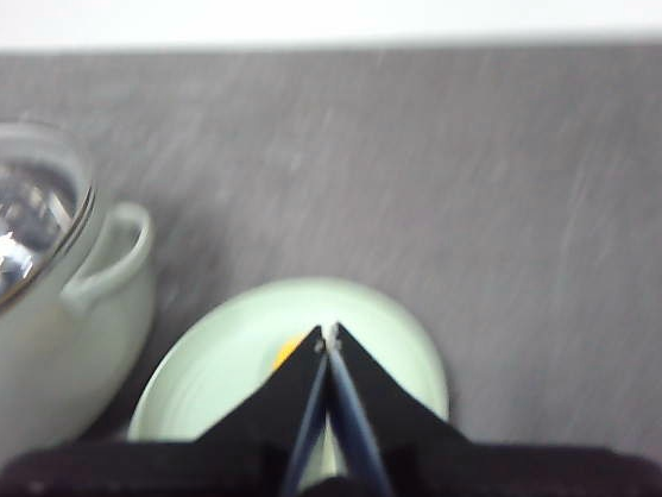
the plate near (226, 362) z distance from camera: 39.8 centimeters
est. distance the spot at (577, 202) to the plate near (226, 362): 33.3 centimeters
closest between the spot at (525, 428) and the spot at (44, 177): The spot at (525, 428)
the spot at (106, 420) distance from viewpoint: 38.3 centimeters
depth order the spot at (259, 6) vs the spot at (577, 202) - farther: The spot at (259, 6)
the spot at (575, 378) depth estimate: 36.1 centimeters
the spot at (489, 483) depth value: 5.4 centimeters
Euclidean distance the spot at (259, 6) to the spot at (44, 177): 46.3 centimeters
